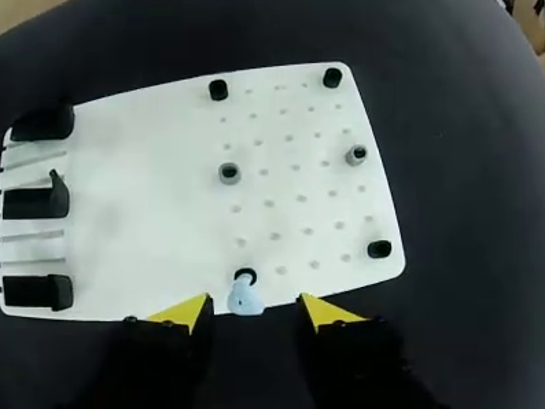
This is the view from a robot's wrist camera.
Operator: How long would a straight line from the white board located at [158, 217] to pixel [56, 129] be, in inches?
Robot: 3.9 in
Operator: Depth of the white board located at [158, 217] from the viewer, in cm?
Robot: 16.6 cm
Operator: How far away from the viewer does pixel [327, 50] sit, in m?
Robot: 0.208 m
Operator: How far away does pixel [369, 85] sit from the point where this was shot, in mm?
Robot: 202 mm
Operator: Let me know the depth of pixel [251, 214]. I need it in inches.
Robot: 6.7 in
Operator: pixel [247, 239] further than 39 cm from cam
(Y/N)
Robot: N
